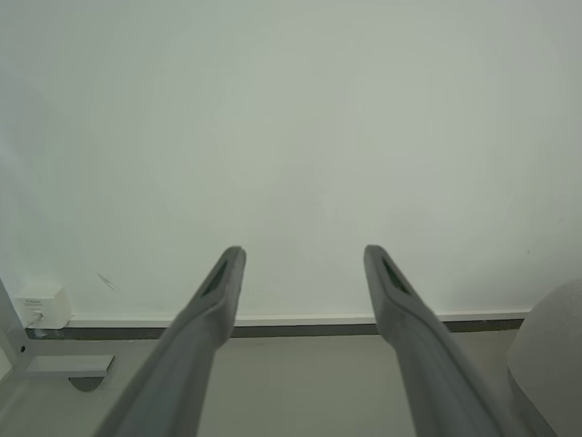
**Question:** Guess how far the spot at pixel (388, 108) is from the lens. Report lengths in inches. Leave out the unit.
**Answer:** 22.4

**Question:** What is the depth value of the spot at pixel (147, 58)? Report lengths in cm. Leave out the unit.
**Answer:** 51.9

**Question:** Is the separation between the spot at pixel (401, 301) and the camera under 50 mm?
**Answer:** No.

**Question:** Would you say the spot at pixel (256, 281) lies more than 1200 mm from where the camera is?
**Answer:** No.

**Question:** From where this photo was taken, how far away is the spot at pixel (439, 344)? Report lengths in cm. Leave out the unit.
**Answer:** 6.3

